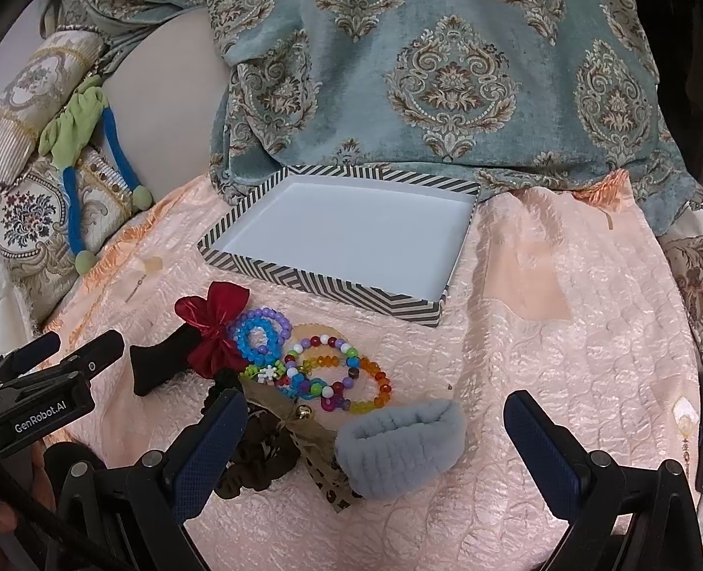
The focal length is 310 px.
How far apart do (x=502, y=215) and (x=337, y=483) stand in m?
0.35

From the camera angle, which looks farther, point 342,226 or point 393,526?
point 342,226

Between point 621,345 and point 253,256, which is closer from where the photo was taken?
point 621,345

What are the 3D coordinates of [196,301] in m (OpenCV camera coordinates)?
(-0.156, 0.013, 0.278)

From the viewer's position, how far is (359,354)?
0.26m

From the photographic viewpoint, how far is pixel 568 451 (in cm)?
5.8

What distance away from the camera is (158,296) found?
0.34 metres

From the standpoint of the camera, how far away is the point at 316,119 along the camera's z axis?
1.579 ft

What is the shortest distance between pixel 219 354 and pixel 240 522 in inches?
6.02

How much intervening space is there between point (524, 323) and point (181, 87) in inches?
31.74

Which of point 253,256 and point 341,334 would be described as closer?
point 341,334

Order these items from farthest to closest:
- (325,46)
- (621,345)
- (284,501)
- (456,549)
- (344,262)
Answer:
(325,46) > (344,262) > (621,345) > (284,501) > (456,549)

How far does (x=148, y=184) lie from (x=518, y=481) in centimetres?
102.1

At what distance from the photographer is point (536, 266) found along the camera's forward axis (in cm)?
30.5

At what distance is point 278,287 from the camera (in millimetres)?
343

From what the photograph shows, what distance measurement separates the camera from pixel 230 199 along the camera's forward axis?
0.53 metres

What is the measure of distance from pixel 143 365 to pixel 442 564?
0.32 meters

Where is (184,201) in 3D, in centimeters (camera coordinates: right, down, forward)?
(-36.6, -18.9, 57.9)

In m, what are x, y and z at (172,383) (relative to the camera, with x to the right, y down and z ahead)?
(-0.188, 0.097, 0.266)

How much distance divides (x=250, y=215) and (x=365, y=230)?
0.20 meters

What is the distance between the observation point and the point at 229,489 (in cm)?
16.5

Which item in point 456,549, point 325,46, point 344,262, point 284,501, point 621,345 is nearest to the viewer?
point 456,549

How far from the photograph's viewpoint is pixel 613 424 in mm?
158
